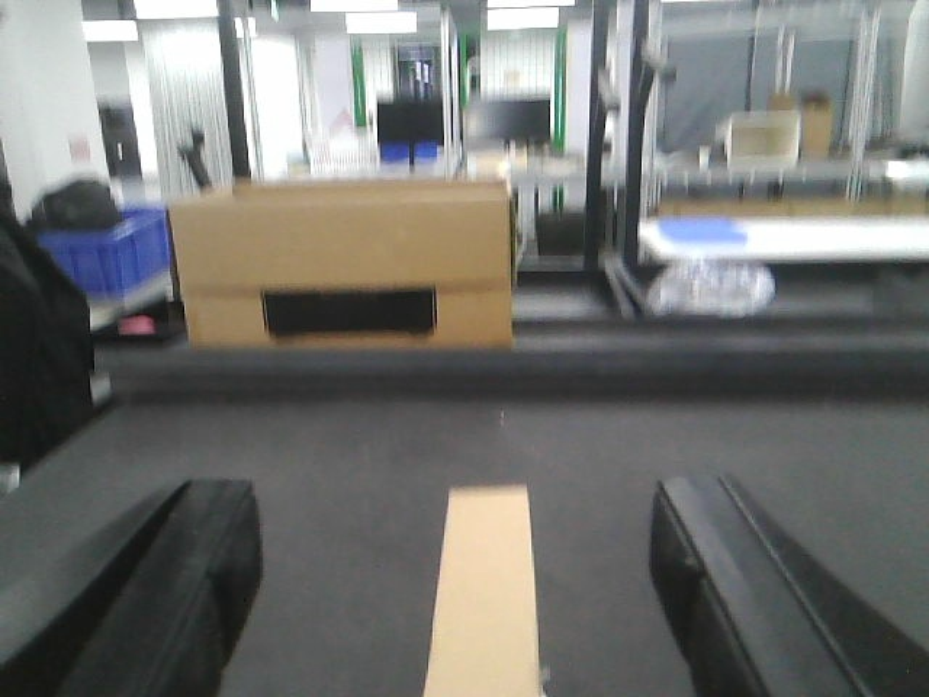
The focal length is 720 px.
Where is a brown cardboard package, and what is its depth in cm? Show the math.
Pixel: (337, 238)
Edges: (177, 263), (510, 263)
Size in pixels = 510 - 177 = 333 px
True size ≈ 46.1 cm
Depth = focal length · true size / size in pixels = 720 · 46.1 / 333 = 99.7 cm
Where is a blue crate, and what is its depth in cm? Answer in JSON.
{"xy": [108, 262], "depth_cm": 165.4}
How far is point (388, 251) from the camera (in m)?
0.995
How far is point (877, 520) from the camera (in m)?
0.713
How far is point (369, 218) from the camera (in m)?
0.981
